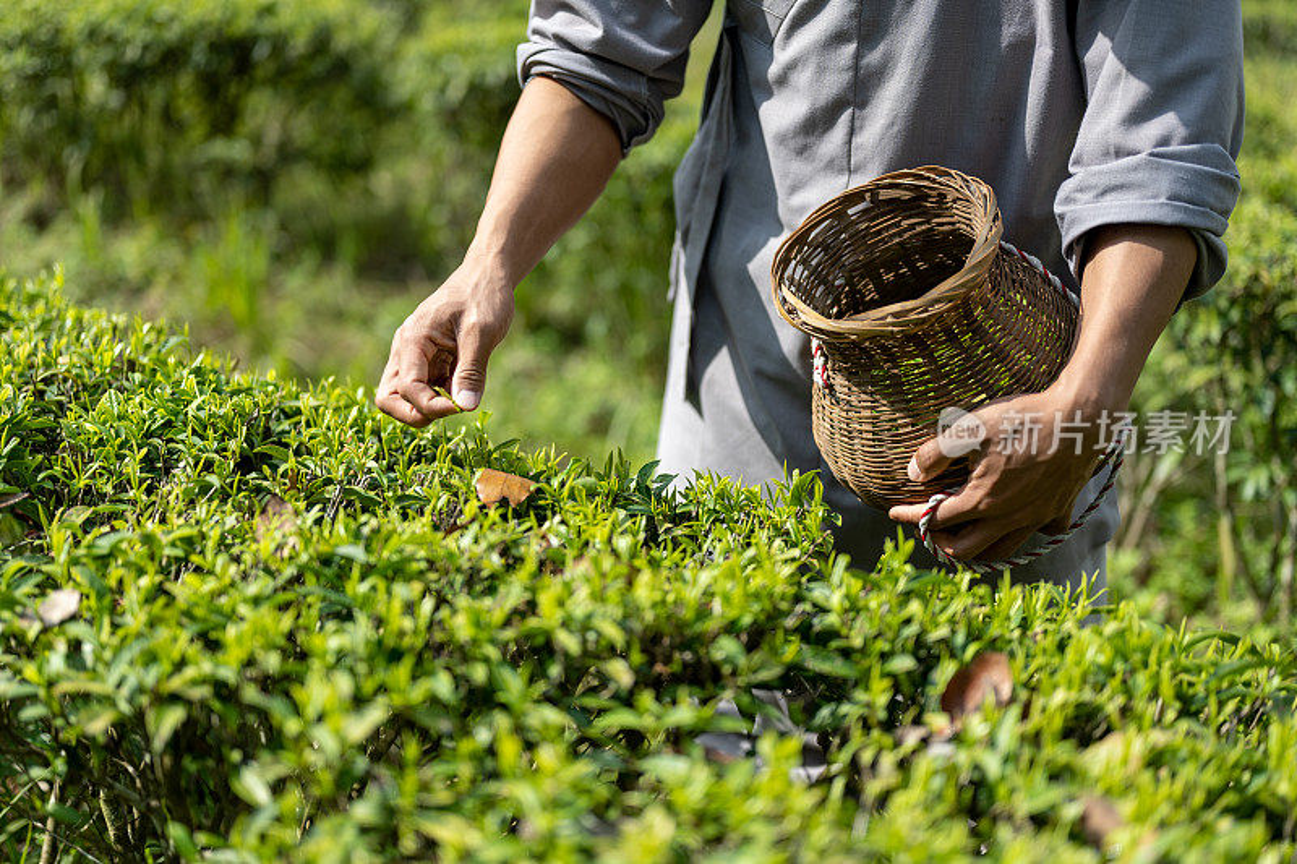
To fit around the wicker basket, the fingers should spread 0.207 m.
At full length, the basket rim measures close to 0.157 m.
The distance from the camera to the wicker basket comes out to 1.062 m.
